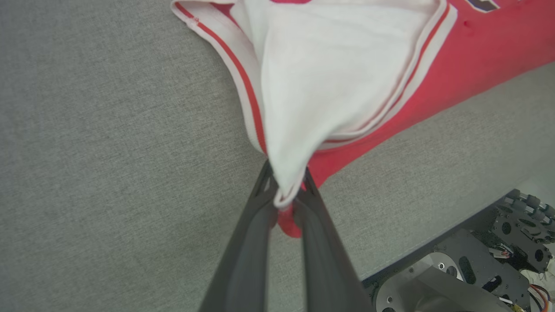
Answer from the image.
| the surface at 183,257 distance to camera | 5.9 in |
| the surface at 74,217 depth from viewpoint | 5.4 in |
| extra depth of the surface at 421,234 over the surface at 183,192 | 1.4 in |
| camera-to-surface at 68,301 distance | 5.5 in |
